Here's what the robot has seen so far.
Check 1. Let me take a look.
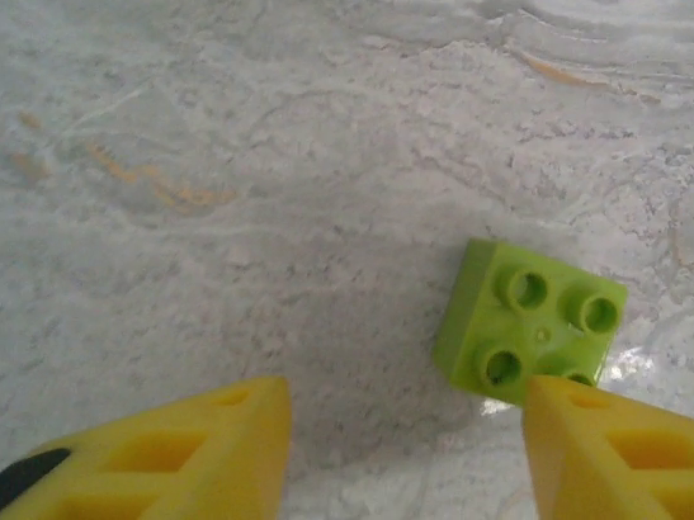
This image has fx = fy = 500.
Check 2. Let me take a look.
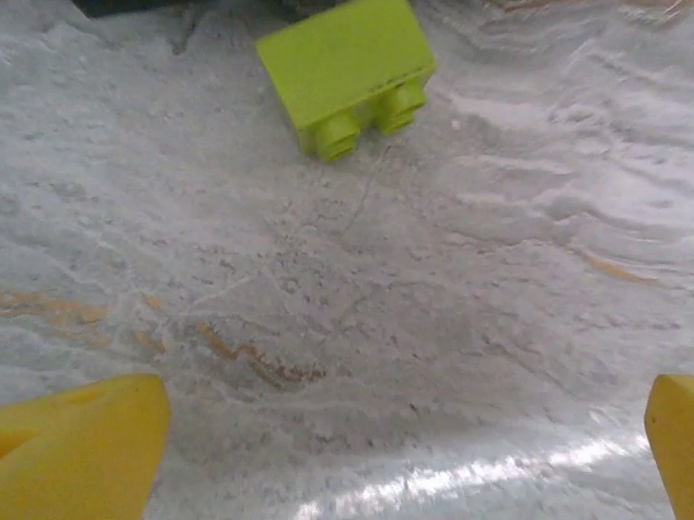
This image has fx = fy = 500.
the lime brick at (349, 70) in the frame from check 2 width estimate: 1.2 in
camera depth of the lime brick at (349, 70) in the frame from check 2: 3.9 in
